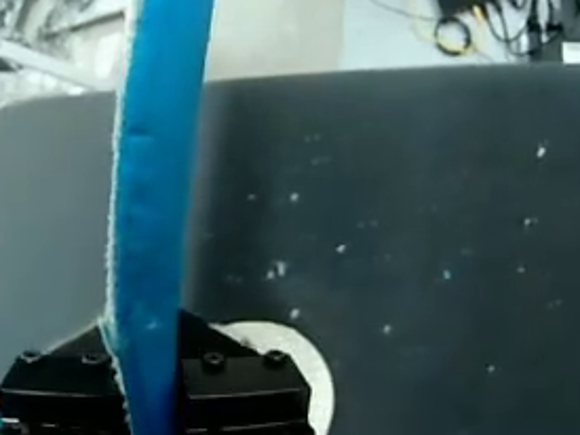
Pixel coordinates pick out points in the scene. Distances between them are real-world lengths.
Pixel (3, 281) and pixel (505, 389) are 49.6 centimetres apart.
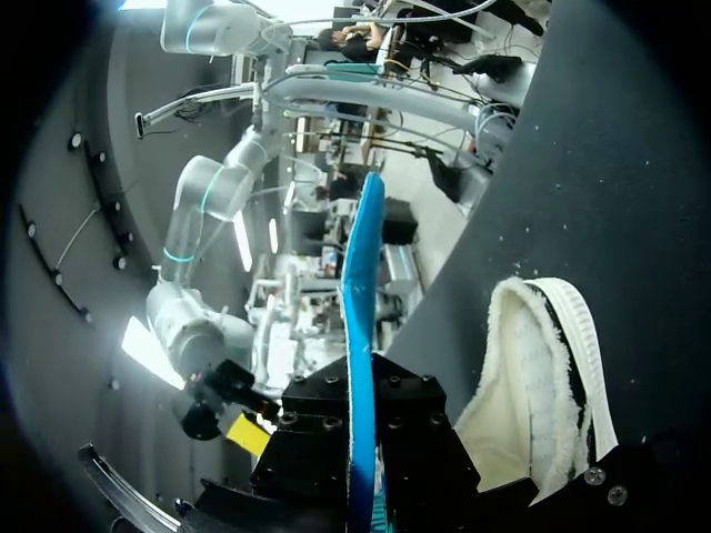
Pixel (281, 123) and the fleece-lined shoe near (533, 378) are 98.2 centimetres apart.
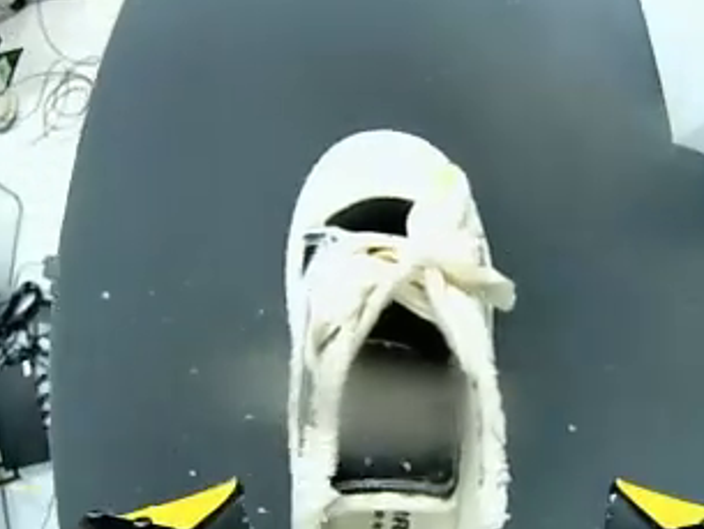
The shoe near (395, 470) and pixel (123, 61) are 28.4 centimetres apart.
